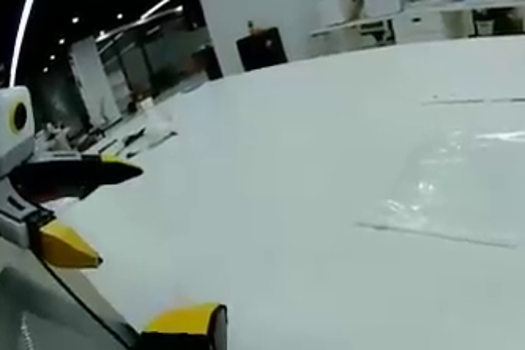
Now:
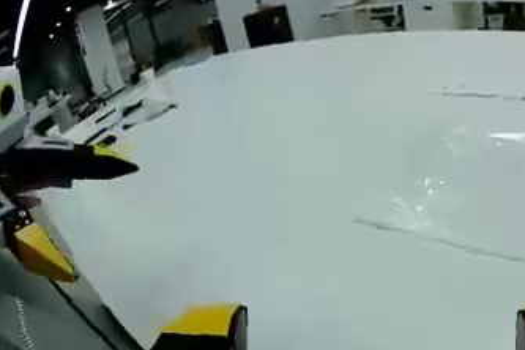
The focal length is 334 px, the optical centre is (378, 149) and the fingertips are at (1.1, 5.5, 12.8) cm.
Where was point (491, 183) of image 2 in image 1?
[483, 181]
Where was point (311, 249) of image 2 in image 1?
[316, 252]
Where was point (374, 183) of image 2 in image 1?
[369, 189]
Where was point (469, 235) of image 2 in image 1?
[464, 229]
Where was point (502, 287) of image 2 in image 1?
[501, 277]
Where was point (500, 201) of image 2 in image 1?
[493, 196]
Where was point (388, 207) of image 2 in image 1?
[384, 209]
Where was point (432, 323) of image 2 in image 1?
[435, 312]
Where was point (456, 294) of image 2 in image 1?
[455, 283]
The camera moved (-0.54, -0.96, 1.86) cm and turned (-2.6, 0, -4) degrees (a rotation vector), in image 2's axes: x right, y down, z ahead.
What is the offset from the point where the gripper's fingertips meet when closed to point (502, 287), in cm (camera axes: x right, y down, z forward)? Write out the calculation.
In image 1: (501, 277)
Lens distortion: too large to triangulate
Depth by eye ≈ 23.8 cm
Right of the camera ≈ 9.9 cm
Down from the camera ≈ 11.1 cm
Offset = (right, down, depth) − fingertips = (9.9, 11.1, 23.8) − (1.1, 5.5, 12.8) = (8.8, 5.6, 11.0) cm
Would the fingertips close on that exact spot? no
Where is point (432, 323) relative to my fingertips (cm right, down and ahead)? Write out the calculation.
In image 1: (435, 312)
Lens distortion: too large to triangulate
Depth by eye ≈ 22.2 cm
Right of the camera ≈ 4.1 cm
Down from the camera ≈ 13.0 cm
Offset = (right, down, depth) − fingertips = (4.1, 13.0, 22.2) − (1.1, 5.5, 12.8) = (3.0, 7.5, 9.4) cm
Would the fingertips close on that exact spot? no
